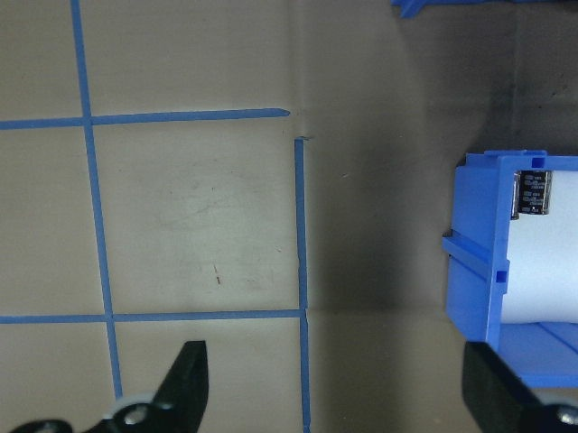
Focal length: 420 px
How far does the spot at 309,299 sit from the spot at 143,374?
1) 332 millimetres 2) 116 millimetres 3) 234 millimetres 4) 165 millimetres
3)
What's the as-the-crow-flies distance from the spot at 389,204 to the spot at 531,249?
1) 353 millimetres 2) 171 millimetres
2)
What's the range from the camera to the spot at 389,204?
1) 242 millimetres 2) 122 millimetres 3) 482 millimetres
3)
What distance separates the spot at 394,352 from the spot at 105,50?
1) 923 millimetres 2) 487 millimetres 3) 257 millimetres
2)
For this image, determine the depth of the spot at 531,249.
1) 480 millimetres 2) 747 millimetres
1)
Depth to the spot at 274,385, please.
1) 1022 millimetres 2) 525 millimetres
2)
